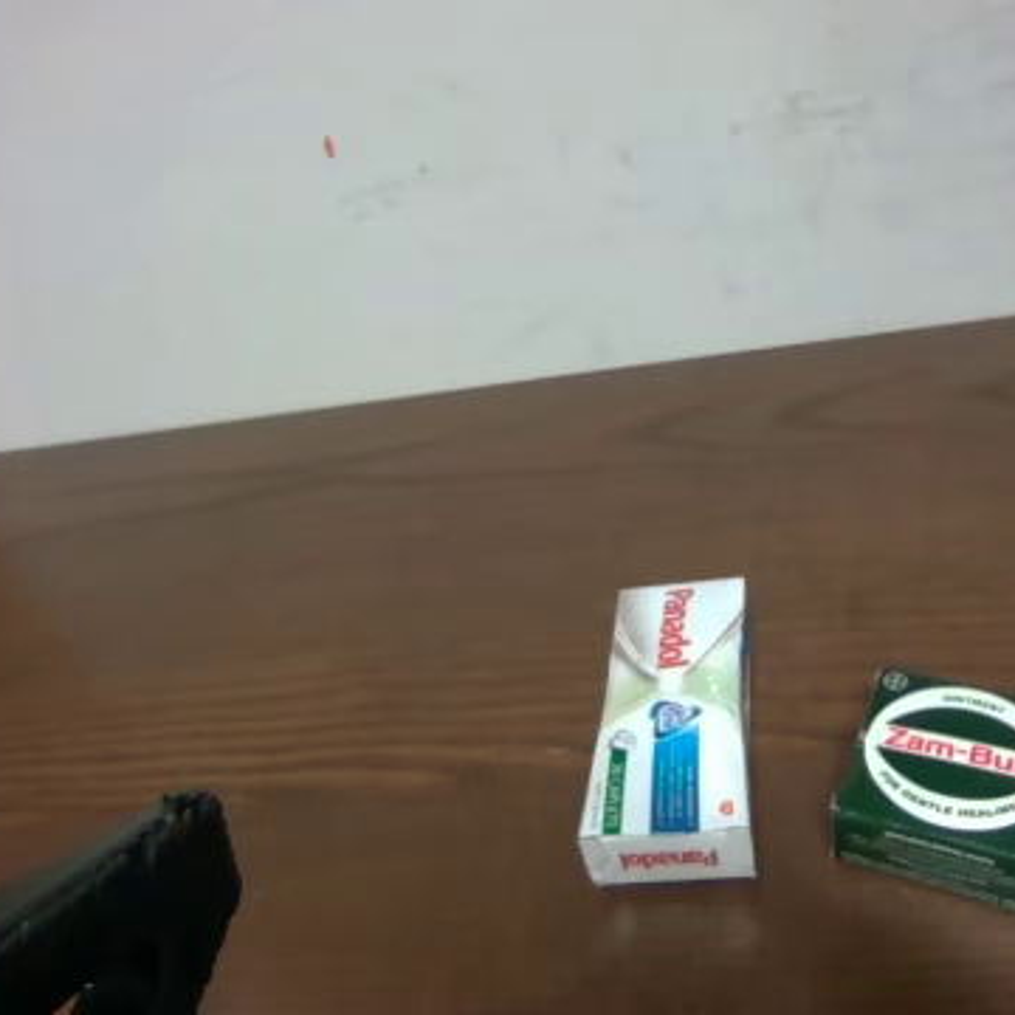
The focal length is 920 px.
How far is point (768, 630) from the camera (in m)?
0.371
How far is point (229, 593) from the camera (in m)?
0.452
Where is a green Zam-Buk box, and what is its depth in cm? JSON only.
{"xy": [954, 799], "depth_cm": 26.0}
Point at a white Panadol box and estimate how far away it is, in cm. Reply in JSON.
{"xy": [666, 819], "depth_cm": 26.8}
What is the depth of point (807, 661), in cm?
35.2
